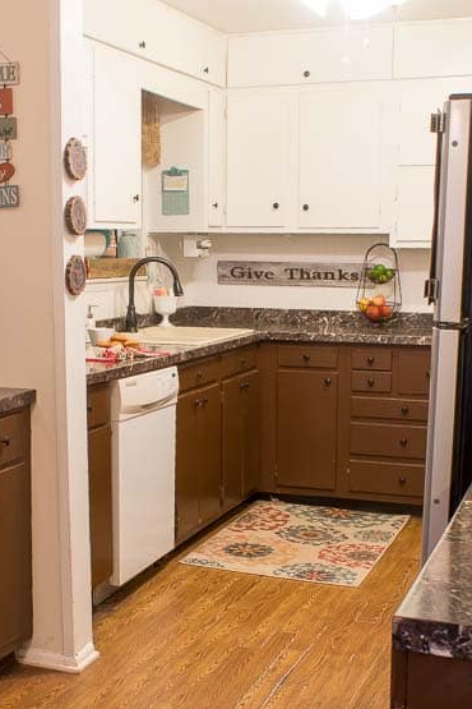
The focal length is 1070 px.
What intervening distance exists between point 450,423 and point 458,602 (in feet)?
4.74

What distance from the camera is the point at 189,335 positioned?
17.1 ft

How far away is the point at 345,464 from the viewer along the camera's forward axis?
17.8ft

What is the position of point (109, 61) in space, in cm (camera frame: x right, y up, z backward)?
(-53, 122, -448)

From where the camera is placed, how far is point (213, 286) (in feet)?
20.3

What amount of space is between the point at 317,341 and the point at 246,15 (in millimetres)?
1640

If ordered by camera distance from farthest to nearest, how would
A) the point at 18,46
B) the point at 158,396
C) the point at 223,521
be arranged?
the point at 223,521, the point at 158,396, the point at 18,46

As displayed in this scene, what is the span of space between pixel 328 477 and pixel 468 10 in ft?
7.78

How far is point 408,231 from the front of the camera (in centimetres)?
559

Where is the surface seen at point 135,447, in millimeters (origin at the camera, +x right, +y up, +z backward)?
(-378, -351, -4000)

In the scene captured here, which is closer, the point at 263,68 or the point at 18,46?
the point at 18,46

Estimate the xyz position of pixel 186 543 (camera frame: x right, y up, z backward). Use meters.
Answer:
(-0.22, -0.86, -4.81)

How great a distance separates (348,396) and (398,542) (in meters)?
0.83

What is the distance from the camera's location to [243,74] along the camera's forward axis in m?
5.80

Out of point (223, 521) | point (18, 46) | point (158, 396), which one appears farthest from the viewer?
point (223, 521)

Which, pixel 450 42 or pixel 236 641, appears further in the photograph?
pixel 450 42

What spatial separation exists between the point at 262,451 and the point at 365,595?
150 centimetres

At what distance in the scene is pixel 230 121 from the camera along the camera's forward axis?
583cm

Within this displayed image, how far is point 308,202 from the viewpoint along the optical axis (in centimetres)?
574

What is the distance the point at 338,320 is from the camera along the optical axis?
5925 millimetres

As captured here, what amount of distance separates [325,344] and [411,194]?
908 mm

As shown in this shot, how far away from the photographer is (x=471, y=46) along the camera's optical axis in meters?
5.42

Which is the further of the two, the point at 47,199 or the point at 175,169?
the point at 175,169
